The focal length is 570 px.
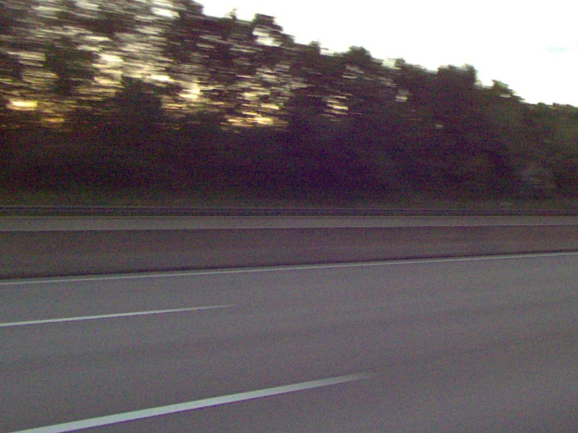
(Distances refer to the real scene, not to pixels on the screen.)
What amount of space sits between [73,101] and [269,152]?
12.6 meters

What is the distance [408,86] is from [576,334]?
5203 cm

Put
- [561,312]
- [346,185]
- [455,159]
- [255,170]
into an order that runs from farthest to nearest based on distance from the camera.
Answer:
[455,159], [346,185], [255,170], [561,312]

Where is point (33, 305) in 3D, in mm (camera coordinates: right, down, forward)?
(-3445, 1158, 8101)

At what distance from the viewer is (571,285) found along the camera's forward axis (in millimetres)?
10161

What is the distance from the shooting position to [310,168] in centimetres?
4147

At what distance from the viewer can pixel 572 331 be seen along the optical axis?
6516 mm

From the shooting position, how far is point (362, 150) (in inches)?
1714

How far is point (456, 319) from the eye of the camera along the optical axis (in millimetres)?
7161

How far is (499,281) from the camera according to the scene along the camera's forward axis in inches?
416

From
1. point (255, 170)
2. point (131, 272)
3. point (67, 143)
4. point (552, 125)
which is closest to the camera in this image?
point (131, 272)

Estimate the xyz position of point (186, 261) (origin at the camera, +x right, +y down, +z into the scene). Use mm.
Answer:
(-2108, 894, 12068)

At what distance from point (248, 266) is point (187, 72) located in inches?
1201

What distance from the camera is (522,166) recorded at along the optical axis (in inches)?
2115

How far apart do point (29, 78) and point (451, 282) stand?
31.1 meters

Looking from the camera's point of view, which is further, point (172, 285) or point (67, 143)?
point (67, 143)

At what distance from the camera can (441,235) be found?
50.0 feet

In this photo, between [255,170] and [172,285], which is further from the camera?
[255,170]

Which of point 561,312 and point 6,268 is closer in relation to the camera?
point 561,312

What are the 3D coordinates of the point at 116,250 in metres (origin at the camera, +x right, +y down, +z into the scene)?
(-3.37, 0.63, 11.56)

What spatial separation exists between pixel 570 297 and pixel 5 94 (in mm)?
34268

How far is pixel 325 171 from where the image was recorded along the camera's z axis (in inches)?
1655

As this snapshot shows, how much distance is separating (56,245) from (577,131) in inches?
2471
